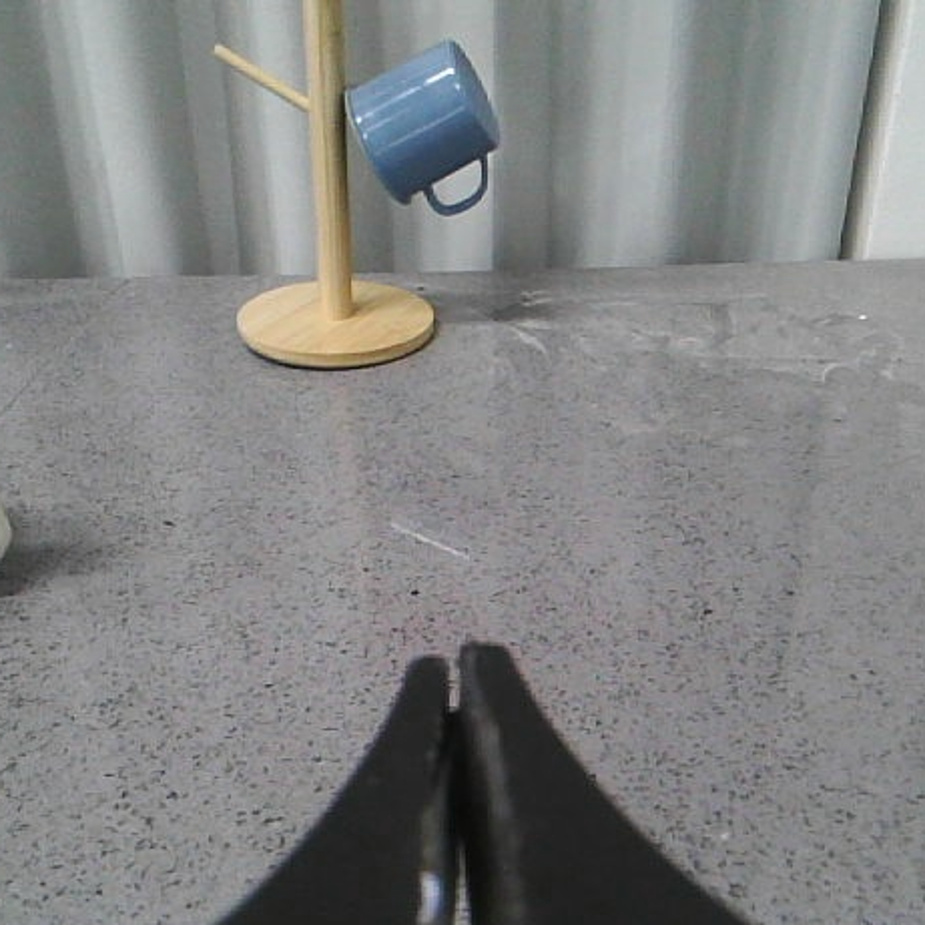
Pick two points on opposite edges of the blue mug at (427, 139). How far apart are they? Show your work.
True span ~ 7.7 cm
Edge pixels: (374, 167), (490, 107)
Apparent span = sqrt((490 - 374)**2 + (167 - 107)**2) = 131 px
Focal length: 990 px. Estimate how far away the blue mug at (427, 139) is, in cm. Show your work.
Depth = focal length * true span / apparent span = 990 * 7.7 / 131 = 58.2 cm
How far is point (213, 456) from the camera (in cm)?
49.9
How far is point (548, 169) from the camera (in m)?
0.76
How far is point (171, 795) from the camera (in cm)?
30.4
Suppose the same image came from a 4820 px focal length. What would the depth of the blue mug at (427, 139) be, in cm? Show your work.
Depth = focal length * true span / apparent span = 4820 * 7.7 / 131 = 283.3 cm
